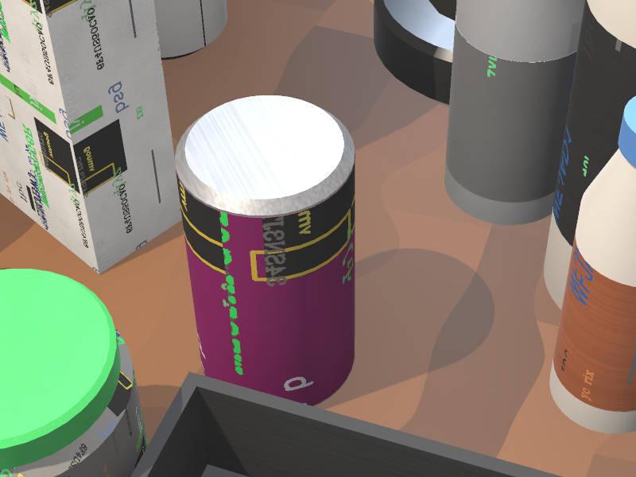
- Camera-to-pixel x=44, y=140 range, in cm? Roughly is fine.
- 54 centimetres
- From where the camera is, is the can at x=271, y=245 the more distant one compared to pixel x=176, y=107?
- no
- Depth estimate for pixel x=345, y=204, please. Measure in cm. Roughly is fine.
- 46 centimetres
